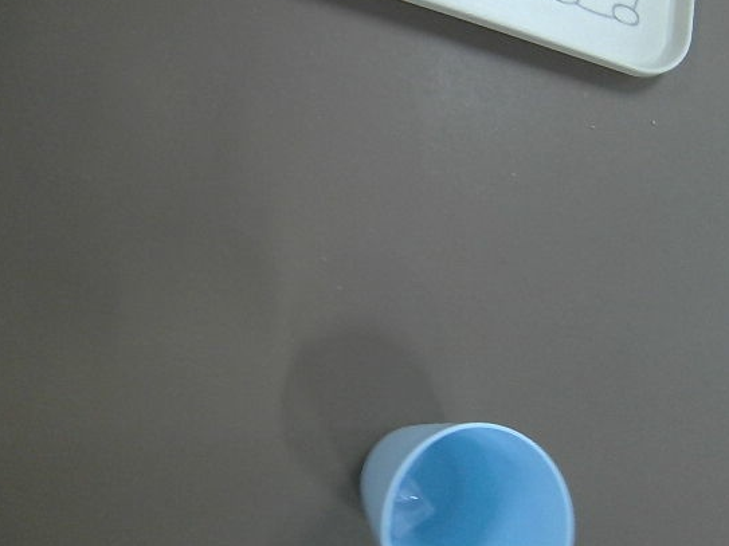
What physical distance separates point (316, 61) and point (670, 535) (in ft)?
1.057

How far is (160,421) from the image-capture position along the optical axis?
291mm

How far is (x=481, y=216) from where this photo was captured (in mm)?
338

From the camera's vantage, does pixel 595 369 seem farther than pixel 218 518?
Yes

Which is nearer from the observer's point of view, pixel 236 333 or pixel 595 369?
pixel 236 333

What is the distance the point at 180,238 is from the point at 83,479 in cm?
11.7

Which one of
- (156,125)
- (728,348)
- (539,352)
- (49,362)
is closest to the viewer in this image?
(49,362)

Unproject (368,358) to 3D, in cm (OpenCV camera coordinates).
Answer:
(0.2, 4.3, 31.5)

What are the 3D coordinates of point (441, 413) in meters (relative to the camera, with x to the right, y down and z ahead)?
(0.039, 0.072, 0.320)

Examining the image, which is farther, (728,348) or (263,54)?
(728,348)

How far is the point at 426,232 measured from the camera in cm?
33.0

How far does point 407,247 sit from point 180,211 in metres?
0.115

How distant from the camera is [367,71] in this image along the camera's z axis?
0.334 metres

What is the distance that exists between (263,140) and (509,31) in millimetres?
152

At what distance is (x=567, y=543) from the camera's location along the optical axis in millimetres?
240

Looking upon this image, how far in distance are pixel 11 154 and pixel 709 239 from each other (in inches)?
14.91

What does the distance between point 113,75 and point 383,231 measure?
0.152m

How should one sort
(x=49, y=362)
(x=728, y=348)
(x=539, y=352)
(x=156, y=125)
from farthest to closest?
(x=728, y=348), (x=539, y=352), (x=156, y=125), (x=49, y=362)

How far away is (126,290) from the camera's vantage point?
29.5 centimetres

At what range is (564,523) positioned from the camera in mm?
243

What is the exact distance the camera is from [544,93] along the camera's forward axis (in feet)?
1.168

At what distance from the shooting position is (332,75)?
0.329 meters

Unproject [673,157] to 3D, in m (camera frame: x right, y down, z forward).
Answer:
(0.185, -0.069, 0.370)
